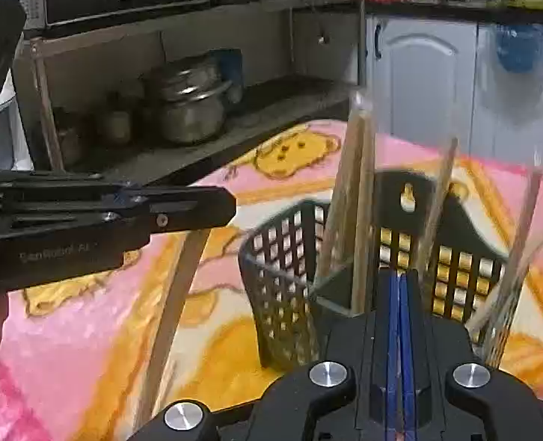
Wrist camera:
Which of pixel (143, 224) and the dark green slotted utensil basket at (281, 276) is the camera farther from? The dark green slotted utensil basket at (281, 276).
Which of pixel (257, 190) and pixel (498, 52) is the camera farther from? Pixel (498, 52).
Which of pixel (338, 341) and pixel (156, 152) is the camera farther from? Pixel (156, 152).
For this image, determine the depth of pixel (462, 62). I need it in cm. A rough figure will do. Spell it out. One hundred thirty-six centimetres.
